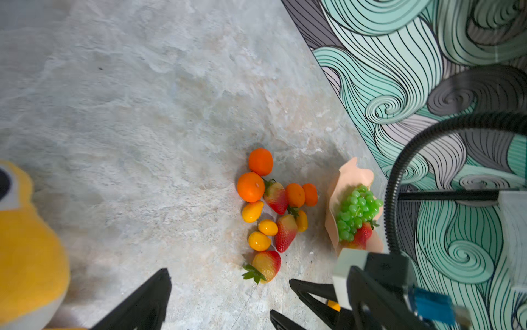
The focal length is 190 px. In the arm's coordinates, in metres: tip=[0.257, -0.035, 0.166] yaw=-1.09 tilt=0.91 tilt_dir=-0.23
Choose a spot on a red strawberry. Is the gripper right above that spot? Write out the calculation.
Red strawberry: at (275, 195)
Where the gripper would land: (167, 236)
Offset right in the image ≈ 0.149 m
Offset up in the image ≈ 0.048 m
Image right, in the arm's axes = (cos(yaw), sin(yaw)) = (cos(-1.09), sin(-1.09)) = (0.462, -0.887)
Image up, in the arm's axes = (-sin(yaw), cos(yaw)) = (0.887, 0.462)
Move = offset right × image right + offset up × image up = 0.149 × (0.462, -0.887) + 0.048 × (0.887, 0.462) = (0.111, -0.110) m
Target = tip + move = (0.257, -0.035) + (0.111, -0.110) = (0.368, -0.145) m
Length of the move = √(0.111² + (-0.110)²) = 0.156 m
Lined up (within 0.02 m)? 0.156 ≥ 0.02, so no
